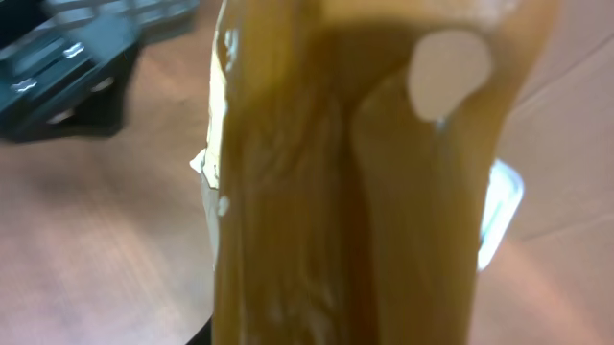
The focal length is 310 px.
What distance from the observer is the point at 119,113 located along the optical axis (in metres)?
0.172

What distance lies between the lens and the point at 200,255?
1.000ft

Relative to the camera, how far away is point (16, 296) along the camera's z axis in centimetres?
26.0

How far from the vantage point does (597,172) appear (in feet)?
1.050

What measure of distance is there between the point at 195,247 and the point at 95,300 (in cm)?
9.2

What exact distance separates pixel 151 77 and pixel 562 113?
18.43 inches

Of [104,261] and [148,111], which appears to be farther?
[148,111]

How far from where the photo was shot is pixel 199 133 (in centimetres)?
36.4

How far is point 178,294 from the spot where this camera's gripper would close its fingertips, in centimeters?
23.6

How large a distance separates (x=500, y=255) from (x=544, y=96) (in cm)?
18.8

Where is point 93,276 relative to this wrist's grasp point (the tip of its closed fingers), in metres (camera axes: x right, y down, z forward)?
(-0.190, 0.060, 0.183)

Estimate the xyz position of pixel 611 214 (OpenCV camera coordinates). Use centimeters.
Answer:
(32.6, 4.6, 32.7)

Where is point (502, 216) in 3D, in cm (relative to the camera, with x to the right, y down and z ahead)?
(19.8, 4.5, 30.8)

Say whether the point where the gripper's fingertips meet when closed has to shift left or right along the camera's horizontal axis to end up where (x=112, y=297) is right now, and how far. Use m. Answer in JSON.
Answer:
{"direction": "left", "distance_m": 0.170}

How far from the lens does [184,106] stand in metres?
0.377

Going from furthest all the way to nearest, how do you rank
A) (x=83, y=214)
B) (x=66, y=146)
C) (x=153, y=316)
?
(x=66, y=146)
(x=83, y=214)
(x=153, y=316)

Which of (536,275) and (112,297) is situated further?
(536,275)

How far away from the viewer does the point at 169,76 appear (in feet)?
1.288

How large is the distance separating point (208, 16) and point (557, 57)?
43.3 centimetres

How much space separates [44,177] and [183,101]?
0.533 feet

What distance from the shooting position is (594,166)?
319mm

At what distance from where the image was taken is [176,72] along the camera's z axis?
39.8 centimetres

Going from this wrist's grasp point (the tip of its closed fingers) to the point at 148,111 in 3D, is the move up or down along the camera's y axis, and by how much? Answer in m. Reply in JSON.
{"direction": "up", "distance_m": 0.105}

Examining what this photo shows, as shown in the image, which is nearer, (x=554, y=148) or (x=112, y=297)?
(x=112, y=297)

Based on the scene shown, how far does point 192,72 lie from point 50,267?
10.38 inches

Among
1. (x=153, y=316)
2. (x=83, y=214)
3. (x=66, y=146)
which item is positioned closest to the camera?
(x=153, y=316)

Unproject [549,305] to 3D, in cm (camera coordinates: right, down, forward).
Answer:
(28.4, 15.6, 35.7)
